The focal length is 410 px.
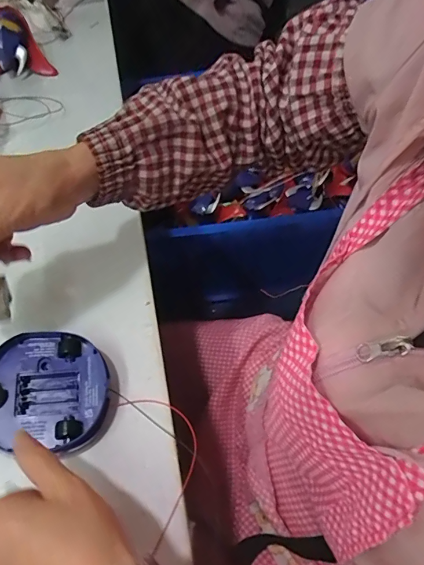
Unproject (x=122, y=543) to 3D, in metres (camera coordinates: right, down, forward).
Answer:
(-0.049, 0.144, 0.213)

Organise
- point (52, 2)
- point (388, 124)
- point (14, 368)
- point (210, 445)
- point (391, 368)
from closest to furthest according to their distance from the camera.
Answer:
1. point (391, 368)
2. point (388, 124)
3. point (14, 368)
4. point (210, 445)
5. point (52, 2)

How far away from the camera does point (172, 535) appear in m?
0.29

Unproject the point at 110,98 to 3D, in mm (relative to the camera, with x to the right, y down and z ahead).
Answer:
(-173, -304, 709)

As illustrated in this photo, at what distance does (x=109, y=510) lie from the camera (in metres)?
0.23

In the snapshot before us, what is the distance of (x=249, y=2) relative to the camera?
34.37 inches

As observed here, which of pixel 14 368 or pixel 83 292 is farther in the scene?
pixel 83 292

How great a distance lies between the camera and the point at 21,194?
284 mm

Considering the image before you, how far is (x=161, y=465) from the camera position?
1.064 feet

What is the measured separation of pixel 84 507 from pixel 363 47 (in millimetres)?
337

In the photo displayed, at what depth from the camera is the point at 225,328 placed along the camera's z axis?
59.8cm

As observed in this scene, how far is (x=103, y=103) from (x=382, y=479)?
2.247 ft

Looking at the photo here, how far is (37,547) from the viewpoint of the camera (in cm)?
20.1

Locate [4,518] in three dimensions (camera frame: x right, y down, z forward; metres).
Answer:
(-0.116, 0.132, 0.210)

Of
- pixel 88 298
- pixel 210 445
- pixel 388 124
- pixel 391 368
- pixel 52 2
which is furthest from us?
pixel 52 2

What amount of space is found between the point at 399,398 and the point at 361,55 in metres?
0.22

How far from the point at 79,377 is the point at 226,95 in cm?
26.5

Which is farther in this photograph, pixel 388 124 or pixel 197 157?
pixel 197 157

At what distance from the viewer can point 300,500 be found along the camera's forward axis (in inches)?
14.07

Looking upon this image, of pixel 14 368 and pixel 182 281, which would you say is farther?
pixel 182 281

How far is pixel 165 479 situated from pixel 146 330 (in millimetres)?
136

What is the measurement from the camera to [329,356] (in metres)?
0.24

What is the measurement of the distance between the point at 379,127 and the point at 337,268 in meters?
0.09
